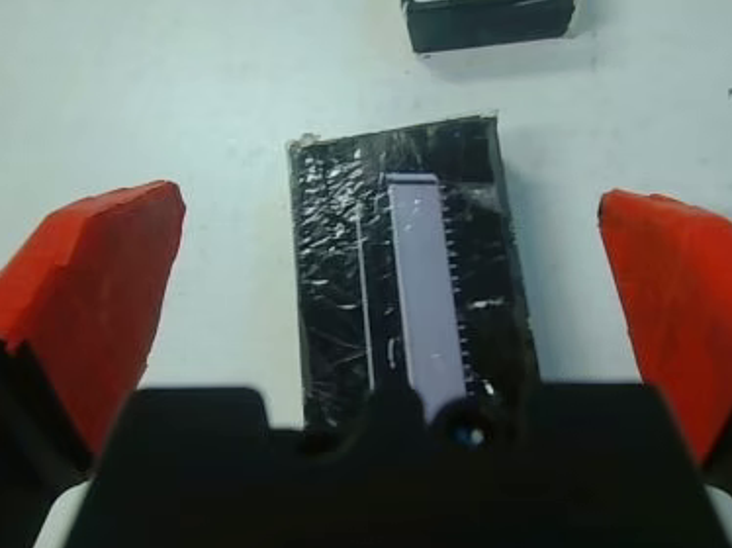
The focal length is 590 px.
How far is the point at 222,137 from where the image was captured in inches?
7.82

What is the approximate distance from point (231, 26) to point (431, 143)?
4.01 inches

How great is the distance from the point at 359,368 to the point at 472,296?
3.3 centimetres

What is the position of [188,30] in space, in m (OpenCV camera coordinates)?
(-0.064, -0.088, 0.213)

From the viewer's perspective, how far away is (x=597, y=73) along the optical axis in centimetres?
17.0

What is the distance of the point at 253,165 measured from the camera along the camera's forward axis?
0.19 metres

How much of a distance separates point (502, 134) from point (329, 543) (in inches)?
5.80

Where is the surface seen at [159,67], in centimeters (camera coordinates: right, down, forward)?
(-7.4, -7.4, 21.3)

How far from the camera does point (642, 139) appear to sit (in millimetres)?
162

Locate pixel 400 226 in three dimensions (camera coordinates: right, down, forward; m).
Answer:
(0.009, -0.012, 0.148)

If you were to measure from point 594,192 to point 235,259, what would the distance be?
0.359 feet

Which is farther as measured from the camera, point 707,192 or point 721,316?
point 707,192

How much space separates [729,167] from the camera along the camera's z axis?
0.508ft

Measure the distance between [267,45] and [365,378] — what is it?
0.12 m

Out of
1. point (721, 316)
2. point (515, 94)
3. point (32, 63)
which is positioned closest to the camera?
point (721, 316)

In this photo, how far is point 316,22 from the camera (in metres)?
0.20

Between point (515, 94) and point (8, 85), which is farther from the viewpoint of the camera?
point (8, 85)

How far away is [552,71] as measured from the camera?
0.17 metres

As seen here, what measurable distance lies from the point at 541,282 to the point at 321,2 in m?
0.12

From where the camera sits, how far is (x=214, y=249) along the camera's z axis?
190mm

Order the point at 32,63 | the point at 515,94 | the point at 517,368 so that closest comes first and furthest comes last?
1. the point at 517,368
2. the point at 515,94
3. the point at 32,63

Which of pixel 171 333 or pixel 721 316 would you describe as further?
pixel 171 333

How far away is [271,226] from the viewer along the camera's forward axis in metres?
0.19
